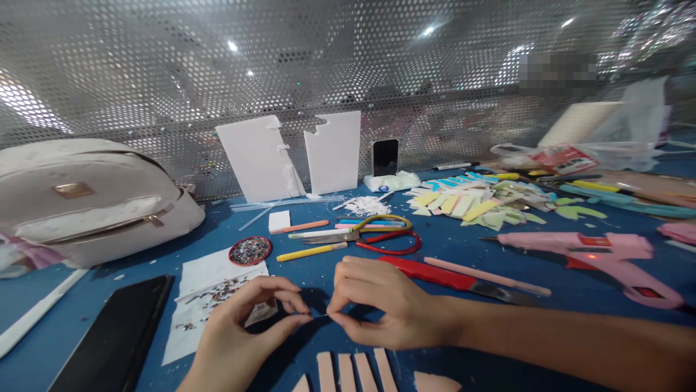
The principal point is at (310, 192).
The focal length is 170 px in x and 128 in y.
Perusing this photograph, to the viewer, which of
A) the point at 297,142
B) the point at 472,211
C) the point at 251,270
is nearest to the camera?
the point at 251,270

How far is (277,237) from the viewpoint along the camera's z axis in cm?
33.4

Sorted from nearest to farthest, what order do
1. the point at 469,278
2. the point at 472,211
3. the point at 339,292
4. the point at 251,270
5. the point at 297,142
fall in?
the point at 339,292 < the point at 469,278 < the point at 251,270 < the point at 472,211 < the point at 297,142

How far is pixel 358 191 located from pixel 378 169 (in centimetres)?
28.4

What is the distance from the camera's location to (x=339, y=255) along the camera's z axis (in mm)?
286

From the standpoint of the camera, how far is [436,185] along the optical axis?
40.2 centimetres

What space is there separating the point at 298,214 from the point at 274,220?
5.8 cm

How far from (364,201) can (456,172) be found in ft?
1.203

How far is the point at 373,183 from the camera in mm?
455

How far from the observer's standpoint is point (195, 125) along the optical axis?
14.63 inches

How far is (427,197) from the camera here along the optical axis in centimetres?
37.6

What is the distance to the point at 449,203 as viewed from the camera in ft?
1.109

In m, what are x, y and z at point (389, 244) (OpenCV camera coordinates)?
(0.136, 0.119, 0.292)

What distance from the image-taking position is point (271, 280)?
17.4cm

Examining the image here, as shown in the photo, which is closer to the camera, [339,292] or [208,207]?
[339,292]

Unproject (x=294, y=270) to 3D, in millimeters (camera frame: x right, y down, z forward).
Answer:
(-25, 162, 266)

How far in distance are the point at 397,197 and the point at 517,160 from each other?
1.212 ft

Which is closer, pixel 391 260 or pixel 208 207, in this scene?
pixel 391 260

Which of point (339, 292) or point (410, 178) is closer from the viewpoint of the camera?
point (339, 292)

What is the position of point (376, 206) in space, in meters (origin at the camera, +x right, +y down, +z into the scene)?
(0.151, 0.040, 0.387)

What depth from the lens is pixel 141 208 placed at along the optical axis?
28.7 cm

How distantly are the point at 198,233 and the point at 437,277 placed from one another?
1.470ft

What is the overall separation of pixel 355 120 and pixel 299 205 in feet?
0.980
